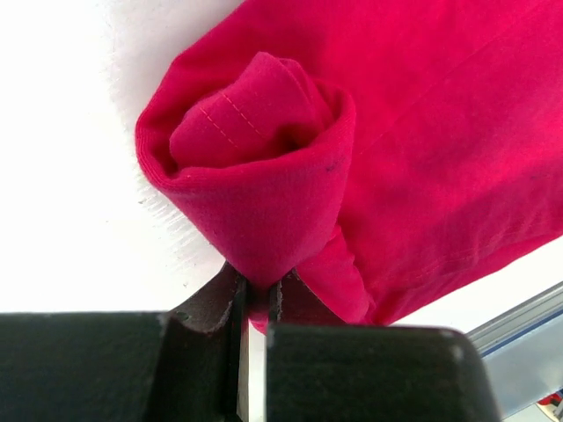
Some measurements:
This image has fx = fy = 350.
<question>Which is closest to the camera between pixel <457, 23> and pixel <221, 286>?
A: pixel <457, 23>
B: pixel <221, 286></question>
<answer>B</answer>
<question>Which is at less depth: pixel <482, 136> or pixel <152, 67>?
A: pixel <152, 67>
B: pixel <482, 136></question>
<answer>A</answer>
<question>Pixel <250, 163> vs pixel <361, 74>: is the first one nearer the camera?
A: Yes
B: No</question>
<answer>A</answer>
<question>What's the distance from my viewpoint to pixel <257, 108>?
A: 4 inches
B: 8 inches
C: 17 inches</question>
<answer>A</answer>
<question>Estimate the real-world distance between pixel <221, 286> and pixel <152, 67>.
A: 4 inches
B: 7 inches
C: 2 inches
D: 3 inches</question>
<answer>D</answer>
